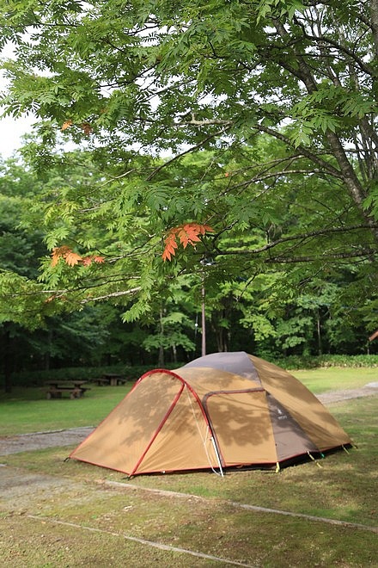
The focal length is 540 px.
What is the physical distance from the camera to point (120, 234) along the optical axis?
21.5 ft

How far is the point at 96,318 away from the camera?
28719mm

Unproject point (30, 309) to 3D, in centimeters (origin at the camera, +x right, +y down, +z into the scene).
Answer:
(-175, 28, 600)

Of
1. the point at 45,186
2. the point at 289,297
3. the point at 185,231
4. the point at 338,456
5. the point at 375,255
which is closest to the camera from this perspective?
the point at 185,231

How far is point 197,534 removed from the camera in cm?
544

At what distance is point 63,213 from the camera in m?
5.93

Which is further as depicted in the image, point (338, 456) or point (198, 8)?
point (338, 456)

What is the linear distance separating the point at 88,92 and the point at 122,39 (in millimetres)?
559

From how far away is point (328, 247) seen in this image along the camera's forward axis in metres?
7.27

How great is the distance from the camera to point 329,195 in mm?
7465

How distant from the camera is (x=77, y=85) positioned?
483 centimetres

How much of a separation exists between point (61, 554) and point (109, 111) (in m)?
4.00

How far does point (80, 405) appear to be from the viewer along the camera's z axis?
19578 mm

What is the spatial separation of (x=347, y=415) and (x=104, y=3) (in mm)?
12383

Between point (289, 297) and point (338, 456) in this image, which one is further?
point (338, 456)

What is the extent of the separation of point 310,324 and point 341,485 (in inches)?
1317

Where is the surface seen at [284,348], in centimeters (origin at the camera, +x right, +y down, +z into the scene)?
(721, 489, 4097)

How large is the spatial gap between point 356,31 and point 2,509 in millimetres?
7696

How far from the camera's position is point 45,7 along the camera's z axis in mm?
5062

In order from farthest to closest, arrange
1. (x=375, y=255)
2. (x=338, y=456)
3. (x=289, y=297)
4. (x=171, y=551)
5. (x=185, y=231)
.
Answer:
1. (x=338, y=456)
2. (x=289, y=297)
3. (x=375, y=255)
4. (x=171, y=551)
5. (x=185, y=231)

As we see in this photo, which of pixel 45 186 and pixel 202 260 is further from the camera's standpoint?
pixel 45 186

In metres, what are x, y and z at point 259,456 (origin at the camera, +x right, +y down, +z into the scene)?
(1.09, 2.64, 8.34)

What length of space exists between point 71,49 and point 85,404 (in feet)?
53.1
